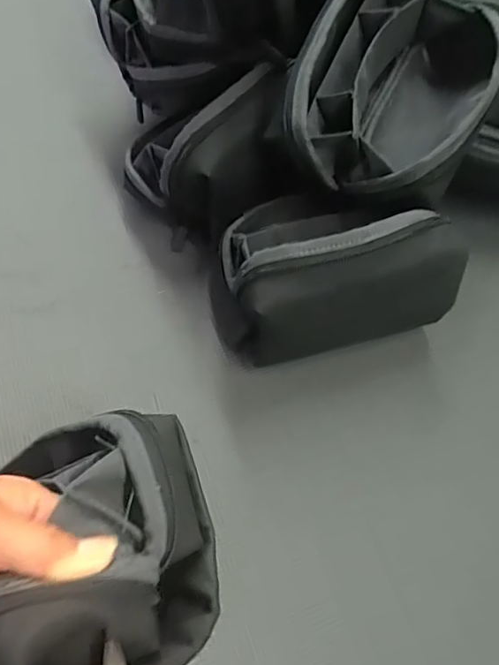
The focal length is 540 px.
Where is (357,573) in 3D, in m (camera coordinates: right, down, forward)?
(0.101, 0.225, 0.521)

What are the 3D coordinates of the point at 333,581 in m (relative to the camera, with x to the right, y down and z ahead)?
(0.078, 0.232, 0.518)

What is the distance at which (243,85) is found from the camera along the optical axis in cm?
40.7

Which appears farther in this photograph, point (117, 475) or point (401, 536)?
point (401, 536)

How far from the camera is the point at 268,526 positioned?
53.0cm

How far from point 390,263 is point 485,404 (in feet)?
0.869

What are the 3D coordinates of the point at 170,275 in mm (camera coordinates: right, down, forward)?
(-71, -51, 480)

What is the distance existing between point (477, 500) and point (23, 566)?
0.453 meters

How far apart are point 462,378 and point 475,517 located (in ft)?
0.431

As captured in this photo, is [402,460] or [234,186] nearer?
[234,186]

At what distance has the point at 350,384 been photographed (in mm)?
536

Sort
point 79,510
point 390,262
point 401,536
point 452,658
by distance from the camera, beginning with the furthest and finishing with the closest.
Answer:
1. point 401,536
2. point 452,658
3. point 390,262
4. point 79,510

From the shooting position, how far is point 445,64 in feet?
1.378

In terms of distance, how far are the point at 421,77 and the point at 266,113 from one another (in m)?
0.132

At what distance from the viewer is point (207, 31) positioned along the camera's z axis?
1.272 feet

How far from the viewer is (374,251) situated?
0.348 meters

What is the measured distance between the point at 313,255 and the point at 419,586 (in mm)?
348

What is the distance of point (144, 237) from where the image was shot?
1.613ft

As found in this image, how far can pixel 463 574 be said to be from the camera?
1.678 feet

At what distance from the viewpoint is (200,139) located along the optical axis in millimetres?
403

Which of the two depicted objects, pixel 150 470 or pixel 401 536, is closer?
pixel 150 470

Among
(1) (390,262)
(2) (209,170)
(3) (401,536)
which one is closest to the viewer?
(1) (390,262)

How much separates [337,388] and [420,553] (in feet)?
0.561
